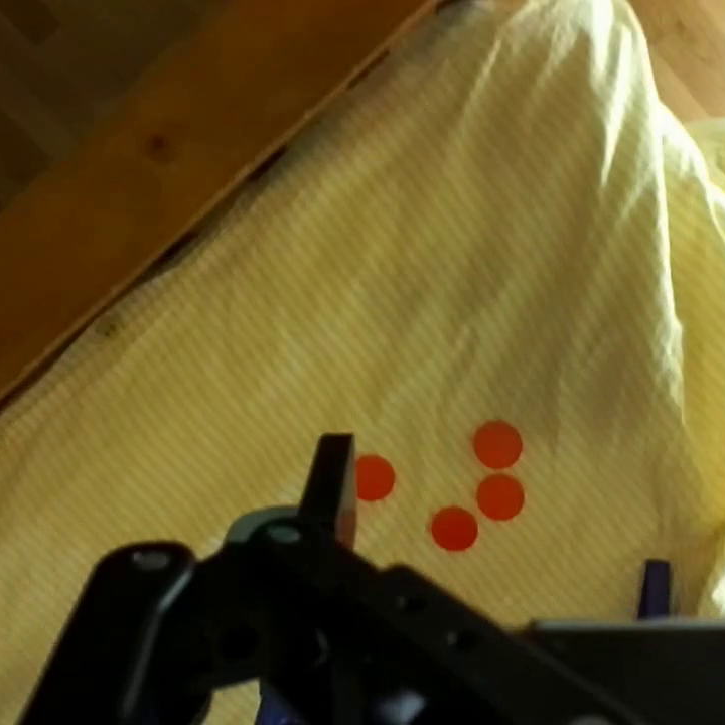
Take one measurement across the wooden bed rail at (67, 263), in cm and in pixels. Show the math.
Actual size ≈ 6.6 cm
Opposite edges: (13, 204), (104, 303)
Size in pixels = √((104 − 13)² + (303 − 204)²) = 134 px
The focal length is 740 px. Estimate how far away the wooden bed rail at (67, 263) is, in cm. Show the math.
Distance = focal length × actual size ÷ size in pixels = 740 × 6.6 ÷ 134 = 36.4 cm
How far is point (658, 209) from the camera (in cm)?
44.0
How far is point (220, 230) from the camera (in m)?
0.469
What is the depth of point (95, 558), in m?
0.504
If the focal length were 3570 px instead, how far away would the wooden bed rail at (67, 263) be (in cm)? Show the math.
Distance = focal length × actual size ÷ size in pixels = 3570 × 6.6 ÷ 134 = 175.8 cm
